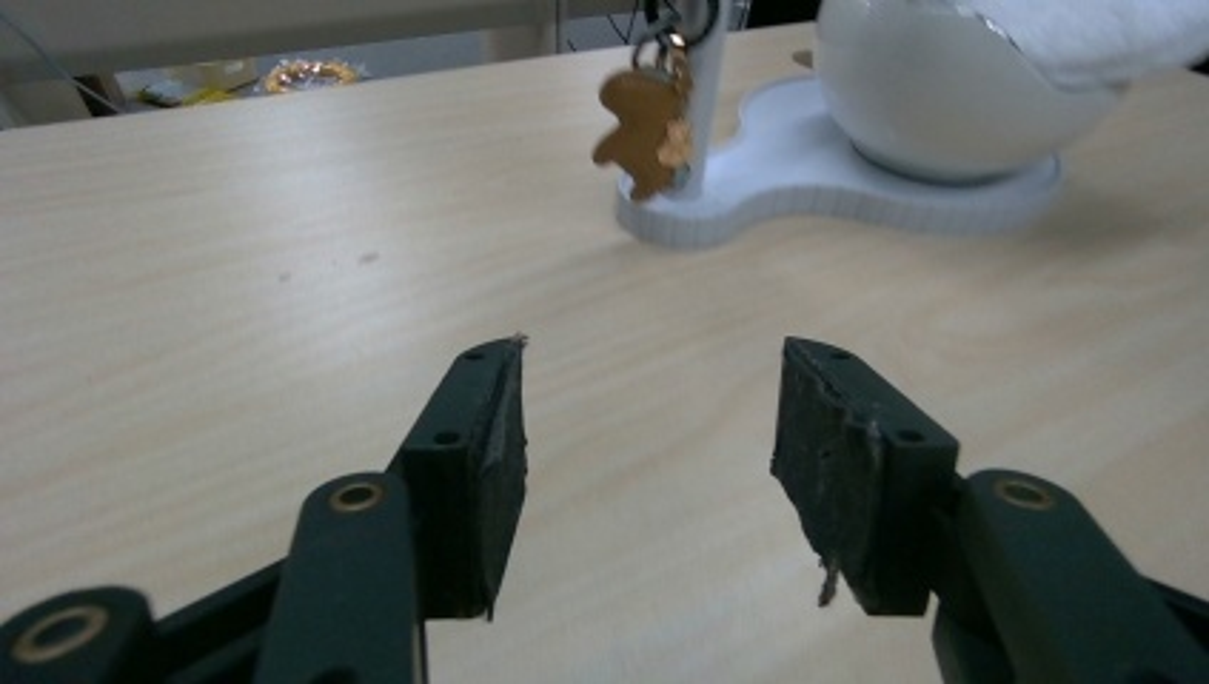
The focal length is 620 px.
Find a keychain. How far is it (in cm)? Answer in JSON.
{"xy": [642, 146], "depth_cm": 24.8}
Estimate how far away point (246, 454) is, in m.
0.180
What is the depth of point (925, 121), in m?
0.262
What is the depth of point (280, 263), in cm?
25.1
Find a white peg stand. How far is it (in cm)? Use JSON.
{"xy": [788, 169], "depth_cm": 30.1}
